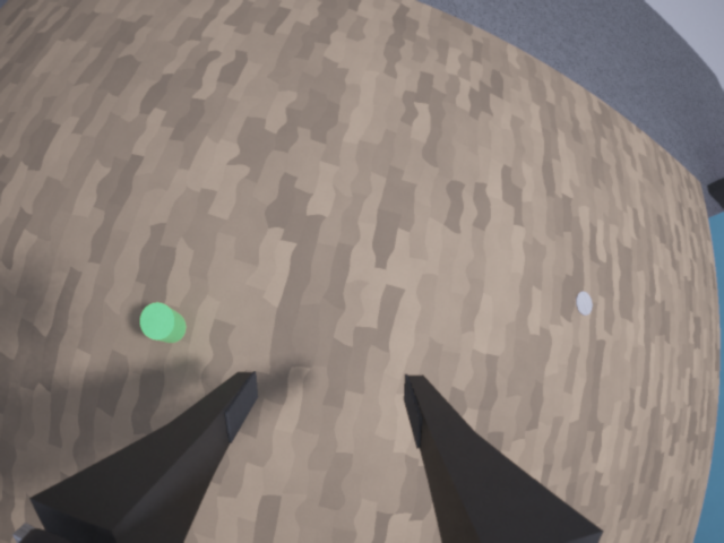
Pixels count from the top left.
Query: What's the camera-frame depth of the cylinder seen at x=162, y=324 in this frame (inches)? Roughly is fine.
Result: 7 in
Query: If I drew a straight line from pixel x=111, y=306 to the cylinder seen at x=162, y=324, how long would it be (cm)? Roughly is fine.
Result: 6 cm
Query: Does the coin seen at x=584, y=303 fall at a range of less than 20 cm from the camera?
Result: no
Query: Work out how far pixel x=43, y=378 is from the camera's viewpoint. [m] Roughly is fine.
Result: 0.17 m
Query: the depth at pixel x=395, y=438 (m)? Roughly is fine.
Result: 0.23 m
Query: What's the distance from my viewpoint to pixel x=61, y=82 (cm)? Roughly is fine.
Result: 22 cm
